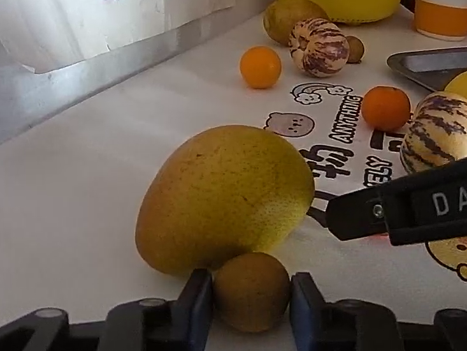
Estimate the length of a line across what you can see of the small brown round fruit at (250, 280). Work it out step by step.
Real size: about 2.5 cm
Opposite edges: (247, 252), (256, 333)
Size in the image = sqrt((256 - 247)^2 + (333 - 252)^2) = 81 px
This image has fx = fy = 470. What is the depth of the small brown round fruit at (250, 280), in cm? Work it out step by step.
Depth = focal length * real size / size in the image = 470 * 2.5 / 81 = 14.5 cm
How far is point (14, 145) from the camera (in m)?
0.23
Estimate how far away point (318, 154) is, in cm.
27.1
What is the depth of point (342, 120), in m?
0.32
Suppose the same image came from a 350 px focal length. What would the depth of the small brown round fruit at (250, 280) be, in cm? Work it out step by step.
Depth = focal length * real size / size in the image = 350 * 2.5 / 81 = 10.8 cm
